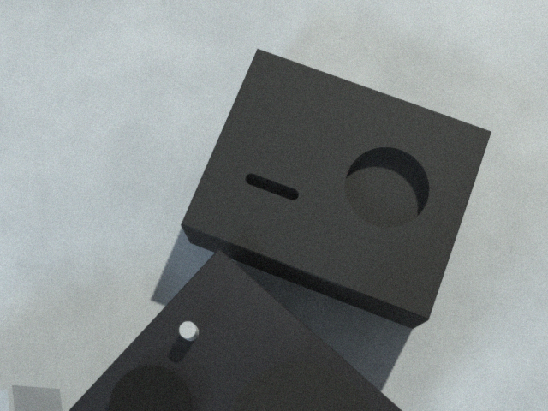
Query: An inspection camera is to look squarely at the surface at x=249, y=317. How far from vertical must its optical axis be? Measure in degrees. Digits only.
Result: 0
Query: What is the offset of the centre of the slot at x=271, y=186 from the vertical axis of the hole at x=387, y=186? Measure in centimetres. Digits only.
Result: 4
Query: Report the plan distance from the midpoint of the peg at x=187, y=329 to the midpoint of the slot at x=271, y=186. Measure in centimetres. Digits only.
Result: 6
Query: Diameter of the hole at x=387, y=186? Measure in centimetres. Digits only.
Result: 3
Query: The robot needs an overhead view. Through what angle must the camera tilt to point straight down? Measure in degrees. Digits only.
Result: 15
